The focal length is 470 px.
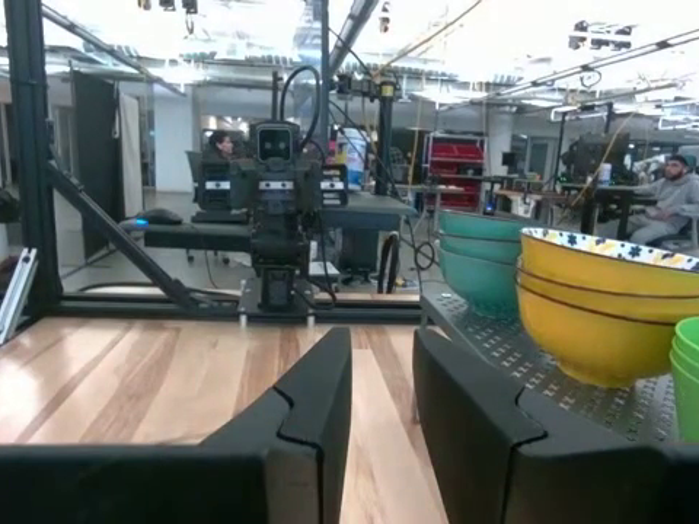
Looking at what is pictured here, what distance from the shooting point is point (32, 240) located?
687 mm

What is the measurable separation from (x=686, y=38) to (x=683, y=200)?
6.039ft

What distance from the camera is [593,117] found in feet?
16.495

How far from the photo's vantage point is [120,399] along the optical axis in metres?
0.494

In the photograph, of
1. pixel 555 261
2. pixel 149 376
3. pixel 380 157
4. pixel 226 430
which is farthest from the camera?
pixel 380 157

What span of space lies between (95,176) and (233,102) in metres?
1.521

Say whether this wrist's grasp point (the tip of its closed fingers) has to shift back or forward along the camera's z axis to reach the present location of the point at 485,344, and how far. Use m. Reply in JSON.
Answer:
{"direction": "forward", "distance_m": 0.242}

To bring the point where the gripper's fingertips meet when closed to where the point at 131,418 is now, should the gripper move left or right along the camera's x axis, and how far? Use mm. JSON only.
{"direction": "left", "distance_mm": 225}

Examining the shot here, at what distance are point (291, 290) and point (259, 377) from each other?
234mm

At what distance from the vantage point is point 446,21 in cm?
459.9

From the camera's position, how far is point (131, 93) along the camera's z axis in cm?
451.8

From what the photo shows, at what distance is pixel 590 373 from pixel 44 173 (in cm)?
73.6

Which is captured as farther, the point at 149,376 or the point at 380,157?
the point at 380,157

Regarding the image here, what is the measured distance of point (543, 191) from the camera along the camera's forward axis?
15.274ft

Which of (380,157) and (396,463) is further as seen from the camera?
(380,157)

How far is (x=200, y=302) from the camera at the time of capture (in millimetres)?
772

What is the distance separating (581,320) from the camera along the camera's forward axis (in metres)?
0.265

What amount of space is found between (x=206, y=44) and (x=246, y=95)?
588mm

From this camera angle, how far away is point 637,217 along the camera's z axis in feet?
13.671

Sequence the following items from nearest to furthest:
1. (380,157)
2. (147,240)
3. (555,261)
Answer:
(555,261) < (147,240) < (380,157)

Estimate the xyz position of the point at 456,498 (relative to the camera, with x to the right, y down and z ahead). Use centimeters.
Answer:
(1.8, 4.0, 8.0)

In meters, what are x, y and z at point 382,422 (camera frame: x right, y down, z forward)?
(0.033, 0.165, 0.485)

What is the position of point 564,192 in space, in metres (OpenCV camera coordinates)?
(2.064, -0.665, 4.596)

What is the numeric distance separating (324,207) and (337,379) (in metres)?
0.560

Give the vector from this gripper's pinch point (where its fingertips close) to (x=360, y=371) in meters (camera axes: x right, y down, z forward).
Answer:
(0.006, 0.121, 0.493)

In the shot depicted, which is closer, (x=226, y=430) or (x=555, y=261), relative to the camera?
(x=226, y=430)

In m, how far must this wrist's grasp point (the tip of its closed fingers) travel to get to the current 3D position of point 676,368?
0.183
